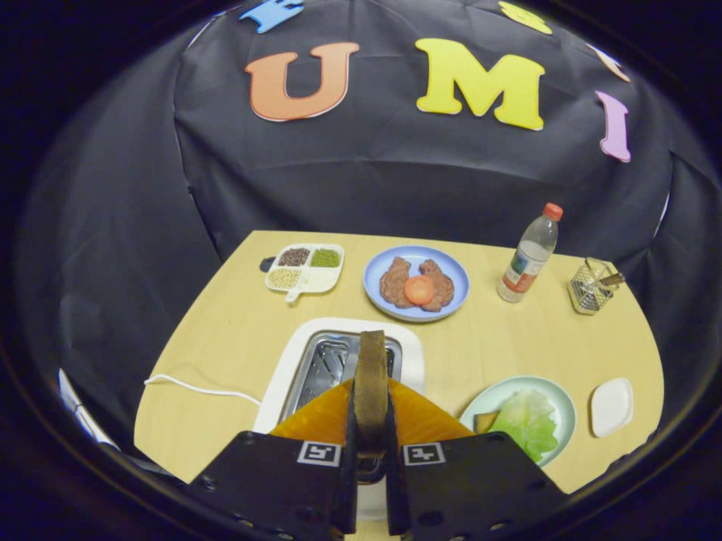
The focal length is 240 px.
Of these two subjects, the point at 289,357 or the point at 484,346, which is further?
the point at 484,346

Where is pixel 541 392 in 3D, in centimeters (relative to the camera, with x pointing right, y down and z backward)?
(27.3, 21.5, -24.1)

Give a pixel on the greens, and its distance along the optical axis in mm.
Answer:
(528, 421), 199 mm

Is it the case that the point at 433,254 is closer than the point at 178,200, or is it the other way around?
the point at 433,254

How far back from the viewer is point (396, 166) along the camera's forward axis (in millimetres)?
591

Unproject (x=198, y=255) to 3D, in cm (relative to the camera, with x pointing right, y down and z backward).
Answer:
(-59.6, -6.4, -73.5)

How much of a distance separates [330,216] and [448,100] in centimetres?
52.1

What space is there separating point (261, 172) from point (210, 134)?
25.3 centimetres

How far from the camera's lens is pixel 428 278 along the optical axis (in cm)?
45.7

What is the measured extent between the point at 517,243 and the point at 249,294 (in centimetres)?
80.0

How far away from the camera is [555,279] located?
465 mm

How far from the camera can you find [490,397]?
260 mm

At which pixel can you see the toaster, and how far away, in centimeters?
[286, 376], 16.9 centimeters

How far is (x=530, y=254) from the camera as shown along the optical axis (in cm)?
34.5

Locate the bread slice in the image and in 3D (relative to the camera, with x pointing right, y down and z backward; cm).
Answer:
(370, 387), at (0.4, 6.7, -10.7)

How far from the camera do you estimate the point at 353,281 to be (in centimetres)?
49.7

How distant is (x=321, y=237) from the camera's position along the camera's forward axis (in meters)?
0.640

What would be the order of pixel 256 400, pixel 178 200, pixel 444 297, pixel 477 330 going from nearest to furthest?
pixel 256 400, pixel 477 330, pixel 444 297, pixel 178 200

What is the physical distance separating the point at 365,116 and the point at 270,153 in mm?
288

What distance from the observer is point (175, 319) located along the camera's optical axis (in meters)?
0.661
